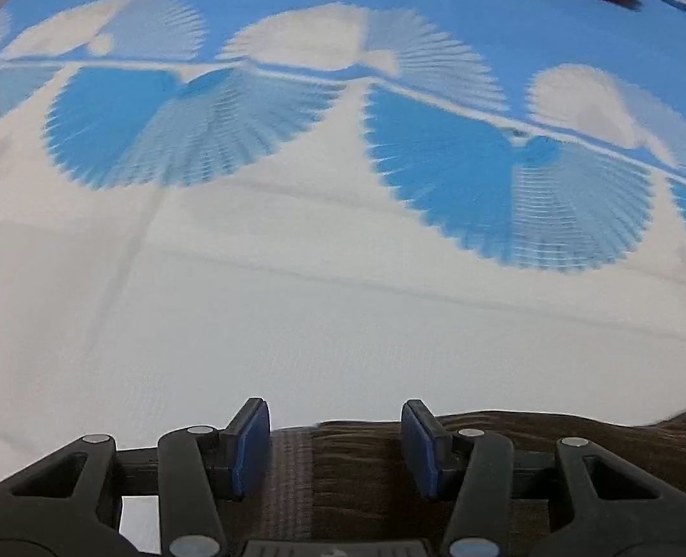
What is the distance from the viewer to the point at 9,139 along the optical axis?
0.34 metres

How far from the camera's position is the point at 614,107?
0.42m

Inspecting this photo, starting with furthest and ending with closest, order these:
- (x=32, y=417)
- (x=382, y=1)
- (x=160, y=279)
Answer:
(x=382, y=1), (x=160, y=279), (x=32, y=417)

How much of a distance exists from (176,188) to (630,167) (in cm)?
39.1

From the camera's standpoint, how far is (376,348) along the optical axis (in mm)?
268

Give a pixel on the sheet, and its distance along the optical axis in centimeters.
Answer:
(288, 315), 27.5 centimeters

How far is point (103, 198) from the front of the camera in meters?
0.31

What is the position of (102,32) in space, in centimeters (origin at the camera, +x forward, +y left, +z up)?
(43.1, 26.9, 28.0)

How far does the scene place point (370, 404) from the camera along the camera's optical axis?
9.88 inches

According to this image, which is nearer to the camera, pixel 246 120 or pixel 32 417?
pixel 32 417

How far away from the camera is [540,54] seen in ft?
1.49

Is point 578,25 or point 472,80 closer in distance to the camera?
point 472,80

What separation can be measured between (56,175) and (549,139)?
16.34 inches

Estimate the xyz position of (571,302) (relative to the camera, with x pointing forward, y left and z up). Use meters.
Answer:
(0.295, -0.156, -0.016)

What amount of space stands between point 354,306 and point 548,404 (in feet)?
0.43

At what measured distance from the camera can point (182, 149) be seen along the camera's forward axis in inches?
13.29

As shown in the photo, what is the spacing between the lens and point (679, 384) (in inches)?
10.57

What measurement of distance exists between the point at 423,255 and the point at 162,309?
167 millimetres
